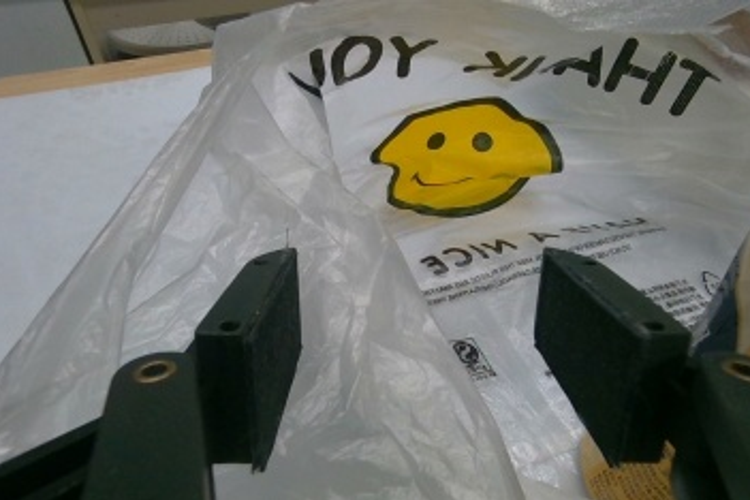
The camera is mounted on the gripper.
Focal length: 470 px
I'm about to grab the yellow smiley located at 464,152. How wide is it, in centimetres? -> Something like 6.5 cm.
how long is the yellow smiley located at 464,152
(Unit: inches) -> About 3.7 in, I think.
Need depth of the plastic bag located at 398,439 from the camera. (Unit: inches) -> Roughly 6.8 in from the viewpoint.
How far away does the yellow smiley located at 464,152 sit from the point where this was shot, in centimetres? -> That's 26.4 cm.
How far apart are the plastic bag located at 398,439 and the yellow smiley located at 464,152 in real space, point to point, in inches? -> Estimated: 6.4 in.
